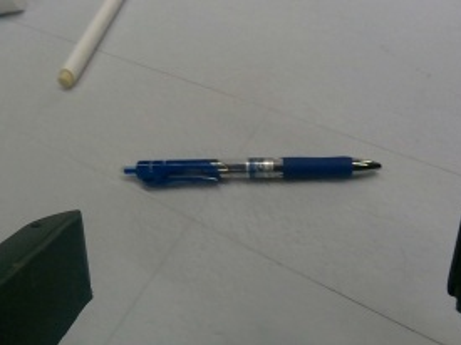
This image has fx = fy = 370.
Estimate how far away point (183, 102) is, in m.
0.25
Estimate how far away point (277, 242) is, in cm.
19.5
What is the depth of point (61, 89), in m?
0.28
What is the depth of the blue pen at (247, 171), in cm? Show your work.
True span ~ 14.8 cm
Endpoints: (124, 174), (374, 169)
Span in pixels = sqrt((374 - 124)**2 + (174 - 169)**2) = 250 px
Depth = focal length * true span / span in pixels = 370 * 14.8 / 250 = 21.9 cm
